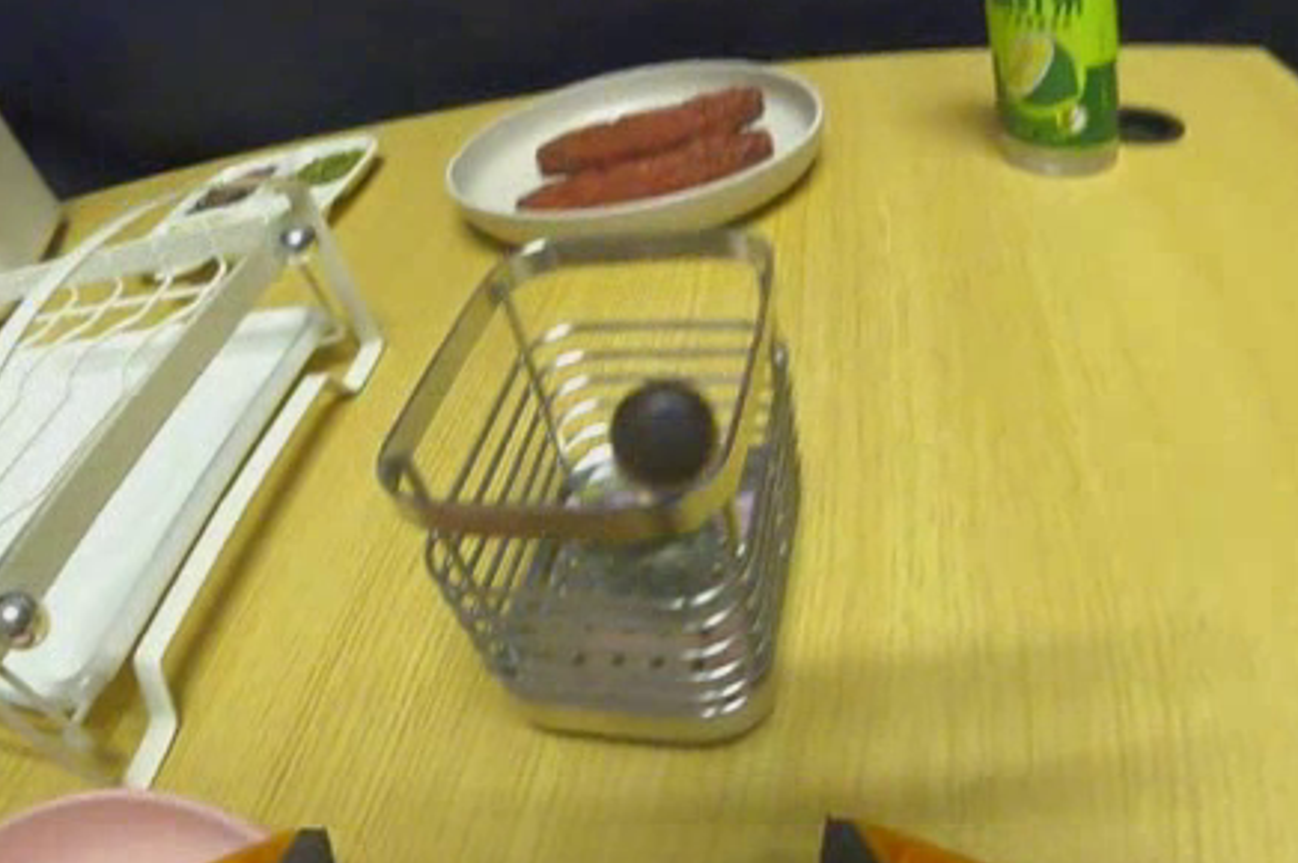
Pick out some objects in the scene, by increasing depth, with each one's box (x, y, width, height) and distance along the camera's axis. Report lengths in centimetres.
- red sausage: [536, 86, 229, 90], 49.6 cm
- white oval plate: [447, 60, 378, 181], 52.0 cm

